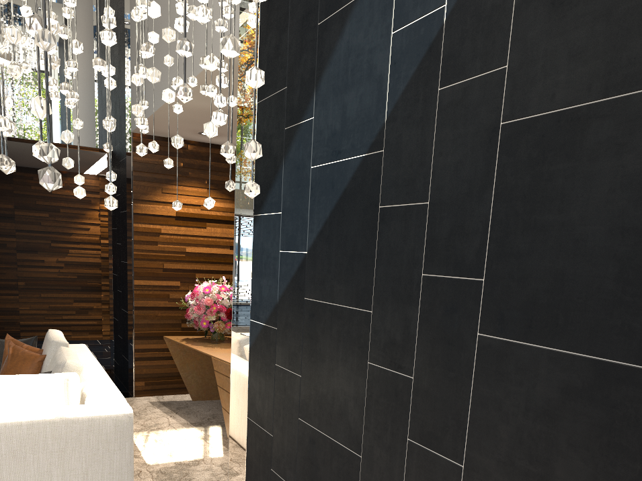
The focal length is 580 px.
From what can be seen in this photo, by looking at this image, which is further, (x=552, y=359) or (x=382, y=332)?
(x=382, y=332)

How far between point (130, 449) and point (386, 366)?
2.14m

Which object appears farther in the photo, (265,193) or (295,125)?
(265,193)

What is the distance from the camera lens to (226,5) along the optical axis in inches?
72.8

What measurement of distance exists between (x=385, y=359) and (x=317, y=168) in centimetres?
93

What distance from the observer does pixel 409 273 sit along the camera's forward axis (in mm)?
1930

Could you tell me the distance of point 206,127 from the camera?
6.30ft

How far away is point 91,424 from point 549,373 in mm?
2807

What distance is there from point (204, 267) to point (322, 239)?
14.3ft

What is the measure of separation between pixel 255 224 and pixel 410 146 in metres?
1.35

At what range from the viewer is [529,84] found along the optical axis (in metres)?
1.56

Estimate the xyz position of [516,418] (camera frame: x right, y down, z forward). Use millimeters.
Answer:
(514, 457, 1457)

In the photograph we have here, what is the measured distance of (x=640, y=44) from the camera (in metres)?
1.30

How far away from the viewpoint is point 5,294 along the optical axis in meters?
9.49

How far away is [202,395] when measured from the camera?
20.5 feet

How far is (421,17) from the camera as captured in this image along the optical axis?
2.00 metres

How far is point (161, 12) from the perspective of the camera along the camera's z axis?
5.13m

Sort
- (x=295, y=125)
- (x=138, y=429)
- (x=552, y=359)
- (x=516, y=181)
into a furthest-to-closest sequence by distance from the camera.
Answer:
(x=138, y=429), (x=295, y=125), (x=516, y=181), (x=552, y=359)

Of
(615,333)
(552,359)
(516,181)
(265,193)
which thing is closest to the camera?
(615,333)

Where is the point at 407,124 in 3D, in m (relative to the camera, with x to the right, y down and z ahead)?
(0.28, -0.36, 2.01)

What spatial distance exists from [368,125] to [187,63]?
2.59 metres

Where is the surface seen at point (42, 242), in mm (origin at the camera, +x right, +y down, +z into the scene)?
(-4590, 39, 9773)

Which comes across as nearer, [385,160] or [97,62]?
[97,62]
